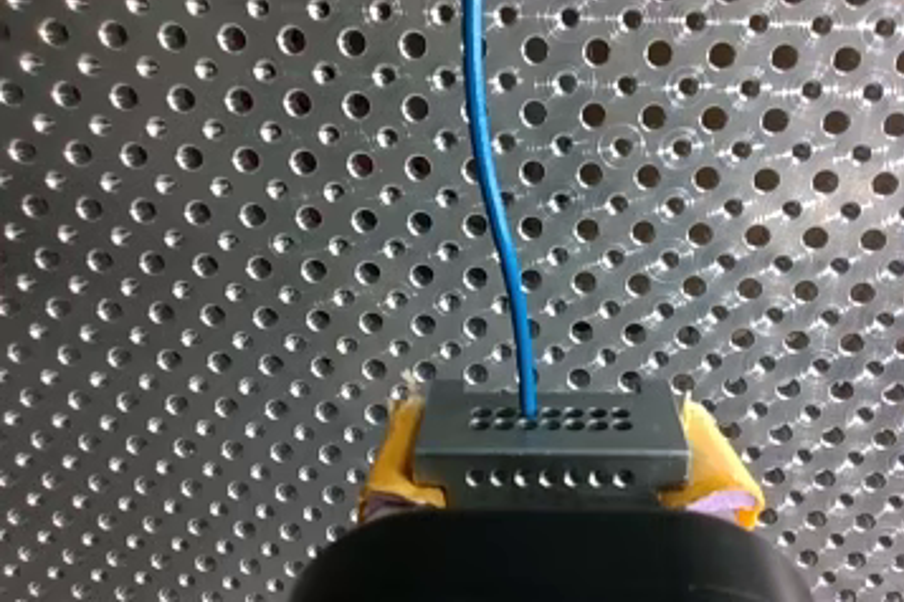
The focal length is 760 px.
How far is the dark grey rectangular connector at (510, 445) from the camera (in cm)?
11.5
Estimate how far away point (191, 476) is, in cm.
32.1
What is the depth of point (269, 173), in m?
0.269
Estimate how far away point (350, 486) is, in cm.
32.0
